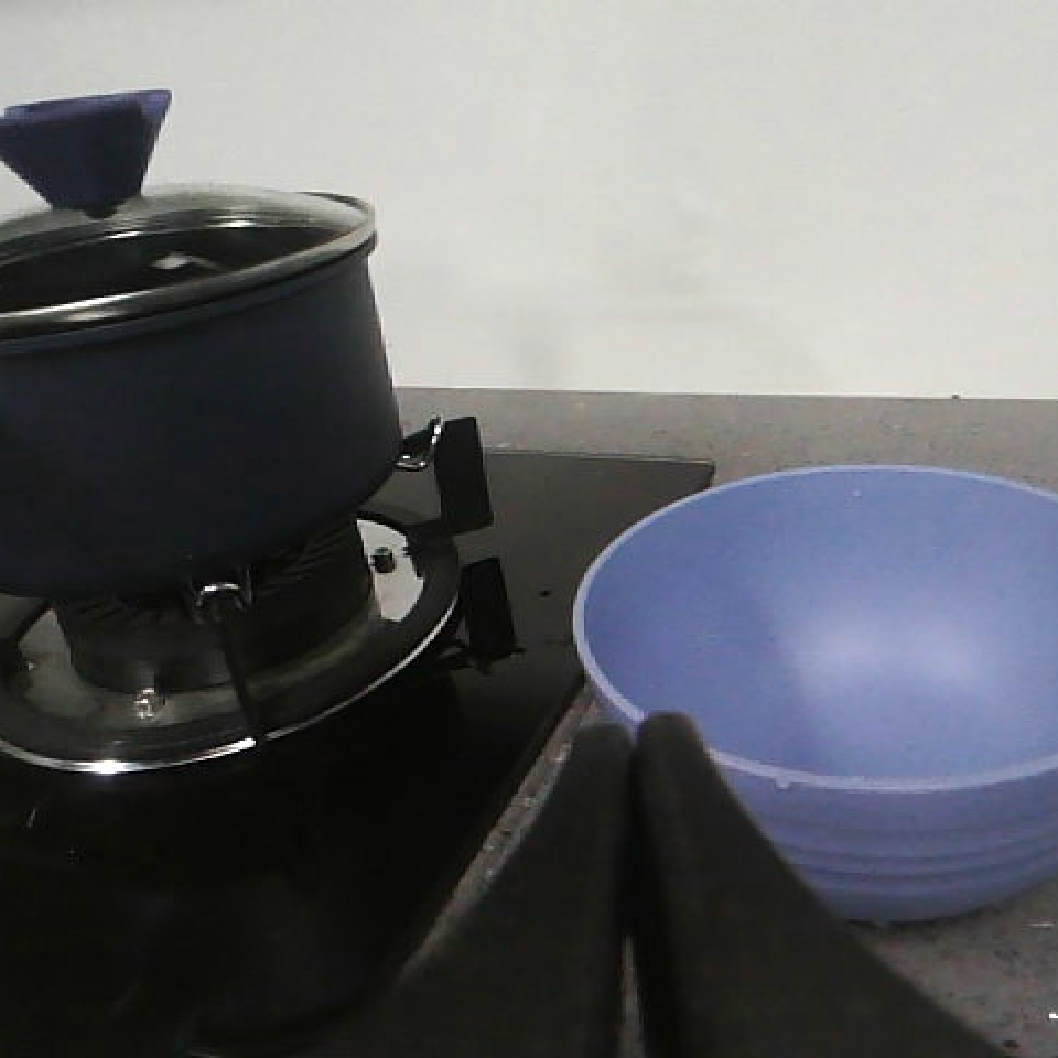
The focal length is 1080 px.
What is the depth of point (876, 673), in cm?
34.0
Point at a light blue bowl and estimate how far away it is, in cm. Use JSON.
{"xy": [889, 664], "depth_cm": 34.1}
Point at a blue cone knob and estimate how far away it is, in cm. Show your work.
Location: (73, 146)
Endpoints: (66, 100), (78, 210)
Size in pixels = sqrt((78 - 66)^2 + (210 - 100)^2) = 111 px
Physical size ≈ 3.4 cm
Distance = focal length * physical size / size in pixels = 1080 * 3.4 / 111 = 33.1 cm
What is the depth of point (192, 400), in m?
0.311
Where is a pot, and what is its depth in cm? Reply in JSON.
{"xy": [150, 419], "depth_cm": 30.8}
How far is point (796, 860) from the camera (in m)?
0.238
